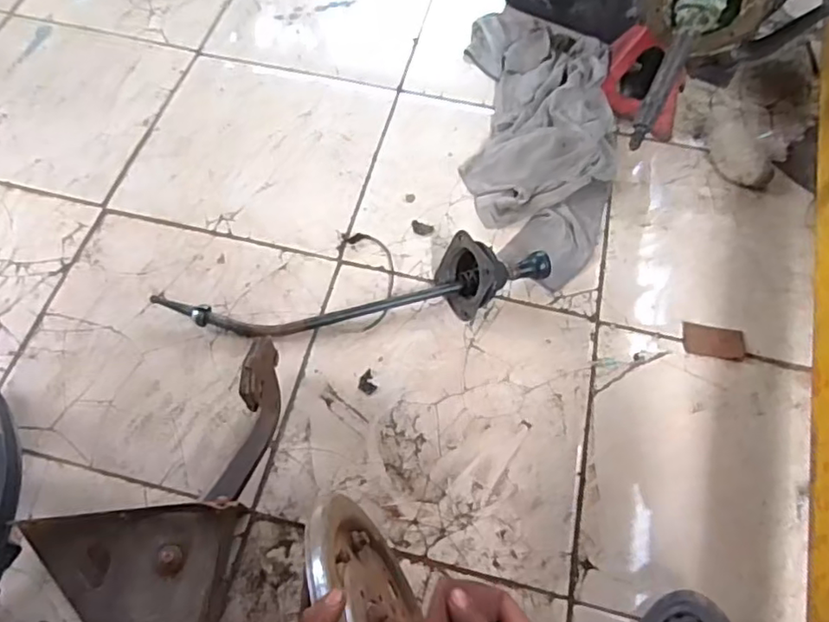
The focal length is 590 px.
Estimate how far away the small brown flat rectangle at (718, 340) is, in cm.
88.7
